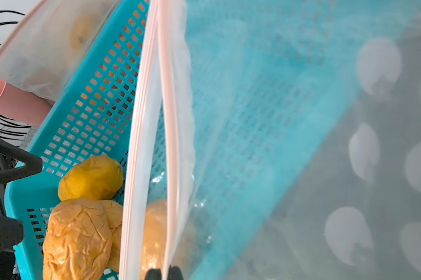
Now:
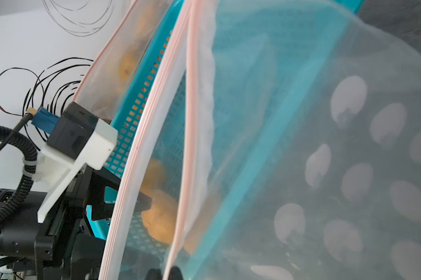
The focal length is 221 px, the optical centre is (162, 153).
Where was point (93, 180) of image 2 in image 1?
moved
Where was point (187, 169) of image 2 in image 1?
moved
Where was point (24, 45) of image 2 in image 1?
out of view
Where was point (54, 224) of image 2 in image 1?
moved
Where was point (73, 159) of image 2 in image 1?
moved
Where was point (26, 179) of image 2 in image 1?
moved
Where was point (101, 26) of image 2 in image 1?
out of view
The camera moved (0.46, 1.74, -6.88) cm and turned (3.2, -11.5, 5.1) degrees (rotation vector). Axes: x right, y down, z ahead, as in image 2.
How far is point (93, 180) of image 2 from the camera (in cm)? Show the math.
Match in image 1: it moved, so can't triangulate
Depth ≈ 25.0 cm
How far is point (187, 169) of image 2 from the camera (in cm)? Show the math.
Match in image 1: it moved, so can't triangulate
Depth ≈ 6.9 cm
